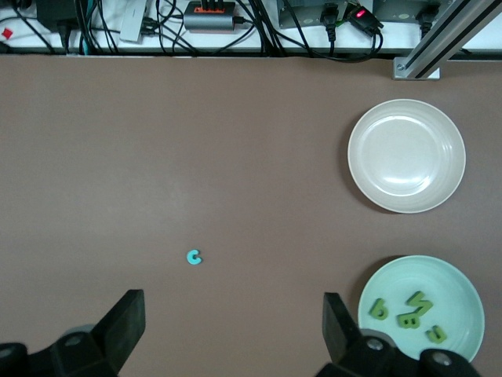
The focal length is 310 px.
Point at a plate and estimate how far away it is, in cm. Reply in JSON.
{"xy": [406, 149], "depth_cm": 53.8}
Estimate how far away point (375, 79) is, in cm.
55.9
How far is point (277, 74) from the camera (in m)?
0.57
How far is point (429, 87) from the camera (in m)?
0.55
